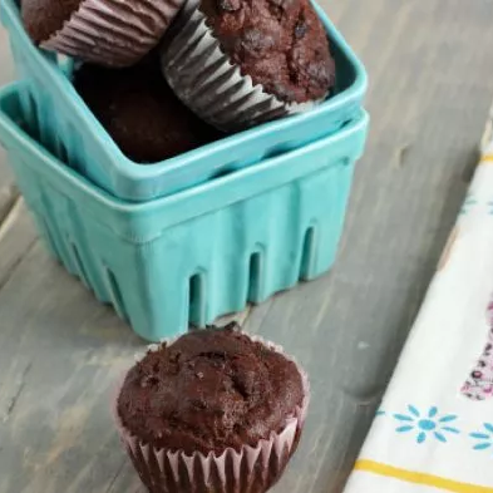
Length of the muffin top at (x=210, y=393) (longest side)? about 6.8 cm
